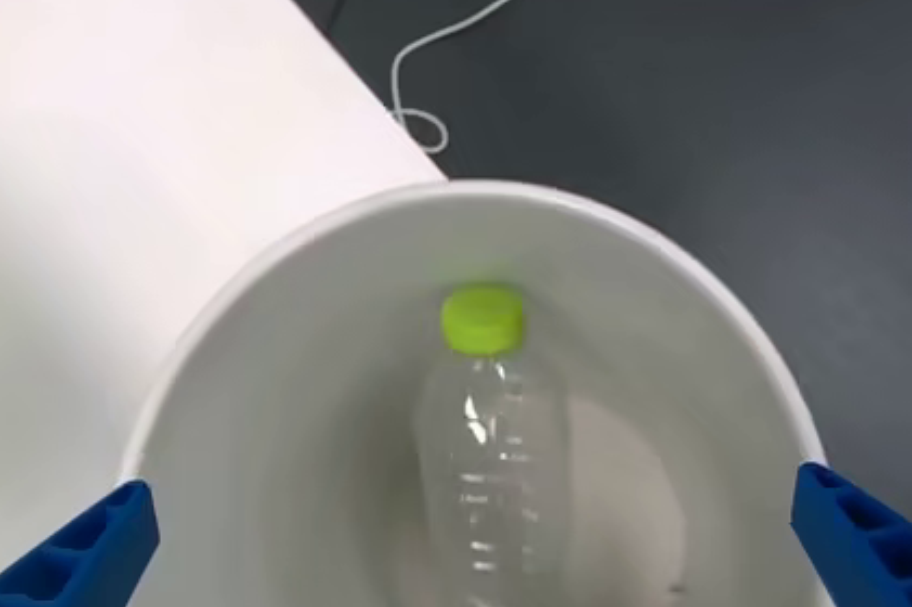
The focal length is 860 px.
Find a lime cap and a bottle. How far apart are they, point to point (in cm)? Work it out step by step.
Lime cap: at (481, 319), depth ~ 31.4 cm
Bottle: at (488, 430), depth ~ 32.7 cm
Gap across the image ~ 4.4 cm
Depth gap = 32.7 - 31.4 = 1.3 cm
Straight-line distance = sqrt(gap across the image**2 + depth gap**2) = sqrt(4.4**2 + 1.3**2) = 4.6 cm
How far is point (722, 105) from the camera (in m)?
1.307
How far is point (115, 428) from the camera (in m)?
0.510
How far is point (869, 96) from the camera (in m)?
1.271
